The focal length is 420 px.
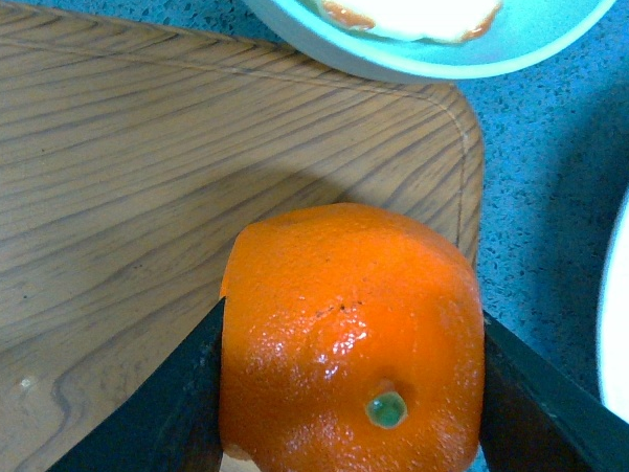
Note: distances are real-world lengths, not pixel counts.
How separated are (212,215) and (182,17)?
0.07 m

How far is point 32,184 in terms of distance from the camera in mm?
113

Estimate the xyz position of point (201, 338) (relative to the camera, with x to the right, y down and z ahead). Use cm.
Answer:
(-2.2, 2.0, 8.0)

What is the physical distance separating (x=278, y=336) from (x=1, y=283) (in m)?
0.09

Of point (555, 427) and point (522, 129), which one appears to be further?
point (522, 129)

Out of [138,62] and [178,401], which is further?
[138,62]

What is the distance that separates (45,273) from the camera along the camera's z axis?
4.51 inches

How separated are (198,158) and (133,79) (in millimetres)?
29

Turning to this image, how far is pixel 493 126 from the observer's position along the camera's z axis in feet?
0.55

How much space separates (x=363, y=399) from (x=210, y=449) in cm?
3.1

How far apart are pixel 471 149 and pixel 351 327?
0.10 m

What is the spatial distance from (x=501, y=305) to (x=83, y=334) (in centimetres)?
15.3

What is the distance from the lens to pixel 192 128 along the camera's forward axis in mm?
124

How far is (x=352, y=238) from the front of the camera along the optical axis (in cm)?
8.3

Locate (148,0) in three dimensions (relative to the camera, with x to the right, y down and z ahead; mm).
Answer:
(-53, -75, 130)

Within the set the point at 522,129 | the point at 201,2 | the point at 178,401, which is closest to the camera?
the point at 178,401

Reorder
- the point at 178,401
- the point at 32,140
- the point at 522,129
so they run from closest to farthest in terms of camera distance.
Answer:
the point at 178,401, the point at 32,140, the point at 522,129

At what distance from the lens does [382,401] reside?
0.238 ft

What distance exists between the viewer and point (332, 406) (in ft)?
0.24

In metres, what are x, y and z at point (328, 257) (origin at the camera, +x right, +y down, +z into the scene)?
(0.003, 0.004, 0.081)

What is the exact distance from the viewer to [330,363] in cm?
7.4

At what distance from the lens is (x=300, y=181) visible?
0.438ft

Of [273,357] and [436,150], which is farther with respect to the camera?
[436,150]
